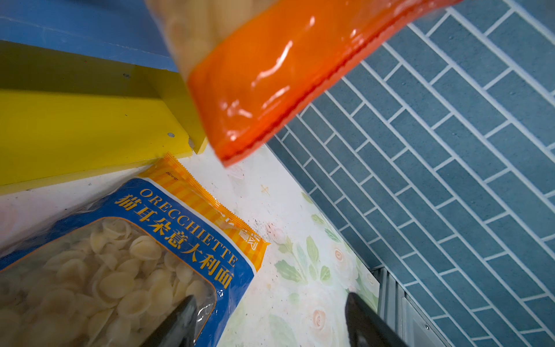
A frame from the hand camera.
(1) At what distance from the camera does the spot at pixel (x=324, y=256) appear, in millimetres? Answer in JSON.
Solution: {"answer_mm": 386}
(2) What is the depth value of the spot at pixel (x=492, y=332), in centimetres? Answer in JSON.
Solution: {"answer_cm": 41.6}
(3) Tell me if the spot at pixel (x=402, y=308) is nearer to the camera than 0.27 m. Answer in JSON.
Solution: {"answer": false}
